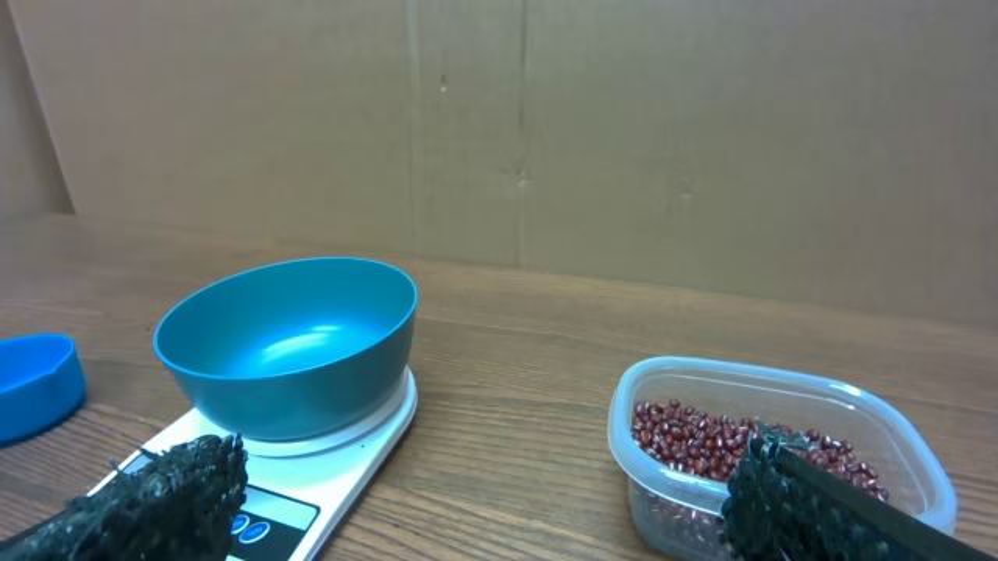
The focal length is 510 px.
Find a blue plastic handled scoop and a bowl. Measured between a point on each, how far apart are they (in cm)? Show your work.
Blue plastic handled scoop: pixel (42, 387), depth ≈ 36.8 cm
Bowl: pixel (283, 343), depth ≈ 40.6 cm
Difference in the image plane ≈ 16.4 cm
Depth difference = 40.6 − 36.8 = 3.8 cm
Total distance = √(difference in the image plane² + depth difference²) = √(16.4² + 3.8²) = 16.8 cm
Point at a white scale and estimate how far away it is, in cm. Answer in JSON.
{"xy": [309, 474], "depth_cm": 31.2}
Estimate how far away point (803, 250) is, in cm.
55.1
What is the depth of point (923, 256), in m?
0.518
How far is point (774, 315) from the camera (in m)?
0.544
